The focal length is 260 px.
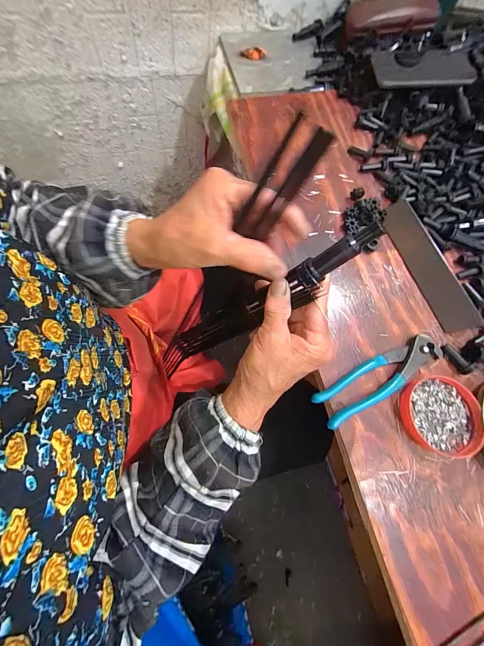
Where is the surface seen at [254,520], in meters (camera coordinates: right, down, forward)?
(0.034, 0.684, 0.960)

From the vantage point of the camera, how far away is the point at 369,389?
316 millimetres

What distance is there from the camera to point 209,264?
0.658ft

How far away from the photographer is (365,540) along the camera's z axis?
906mm

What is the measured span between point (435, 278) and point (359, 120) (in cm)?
30.4

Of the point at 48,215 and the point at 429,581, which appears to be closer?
the point at 48,215

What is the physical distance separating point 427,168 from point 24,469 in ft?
1.98

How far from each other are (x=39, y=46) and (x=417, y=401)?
88.5 cm

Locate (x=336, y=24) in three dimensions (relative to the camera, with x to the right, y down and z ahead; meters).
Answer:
(0.194, -0.629, 0.518)

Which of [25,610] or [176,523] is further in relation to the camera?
[176,523]

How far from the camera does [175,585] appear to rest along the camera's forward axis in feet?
0.72

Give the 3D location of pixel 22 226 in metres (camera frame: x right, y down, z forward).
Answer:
(-0.212, -0.094, 0.225)

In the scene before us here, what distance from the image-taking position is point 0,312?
0.516 feet

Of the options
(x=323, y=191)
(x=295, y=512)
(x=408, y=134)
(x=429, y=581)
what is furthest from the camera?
(x=295, y=512)

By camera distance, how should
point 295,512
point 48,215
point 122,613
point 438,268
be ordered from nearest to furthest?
point 122,613
point 48,215
point 438,268
point 295,512

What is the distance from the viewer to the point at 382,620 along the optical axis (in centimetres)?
82.2

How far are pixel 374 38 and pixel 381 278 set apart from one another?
47.6 centimetres

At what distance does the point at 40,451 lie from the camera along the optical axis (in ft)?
0.53

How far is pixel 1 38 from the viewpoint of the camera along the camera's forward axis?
16.55 inches

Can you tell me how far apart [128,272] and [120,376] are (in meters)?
0.12

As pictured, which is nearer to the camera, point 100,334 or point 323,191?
point 100,334

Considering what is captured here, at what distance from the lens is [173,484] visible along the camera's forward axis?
0.24 meters

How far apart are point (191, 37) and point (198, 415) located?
75.3 centimetres
